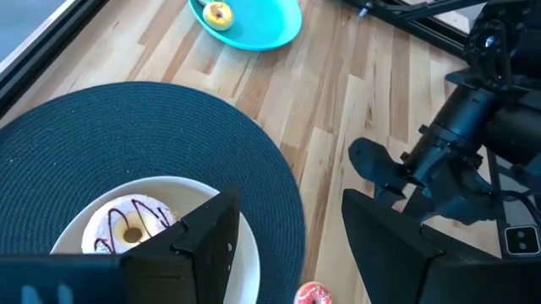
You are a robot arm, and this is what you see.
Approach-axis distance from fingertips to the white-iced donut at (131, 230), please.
~13.5cm.
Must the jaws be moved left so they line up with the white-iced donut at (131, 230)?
Yes.
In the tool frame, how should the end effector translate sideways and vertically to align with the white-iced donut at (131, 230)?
Left by 15.3cm / down by 11.0cm.
